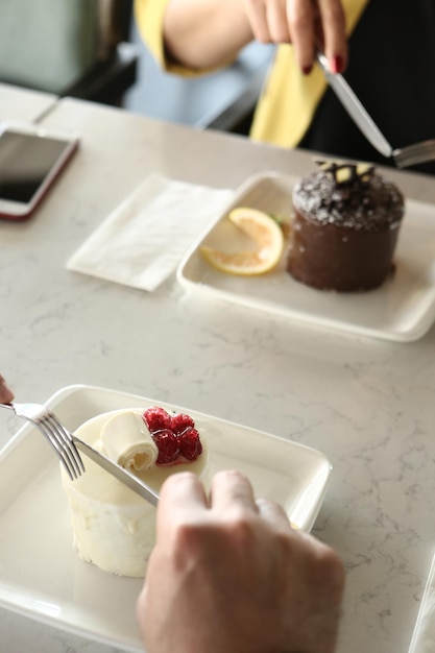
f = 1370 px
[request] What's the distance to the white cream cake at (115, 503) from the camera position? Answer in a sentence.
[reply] The camera is 29.4 in from the white cream cake at (115, 503).
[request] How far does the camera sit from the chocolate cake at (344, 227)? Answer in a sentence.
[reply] I'd estimate 38.1 in.
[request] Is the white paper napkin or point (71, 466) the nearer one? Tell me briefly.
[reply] point (71, 466)
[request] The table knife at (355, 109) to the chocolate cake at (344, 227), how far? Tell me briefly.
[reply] Close to 4.6 in.
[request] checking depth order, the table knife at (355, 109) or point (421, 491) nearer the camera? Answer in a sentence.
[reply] Point (421, 491) is the nearer one.
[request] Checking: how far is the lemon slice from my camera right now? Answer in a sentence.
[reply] I'd estimate 40.6 in.
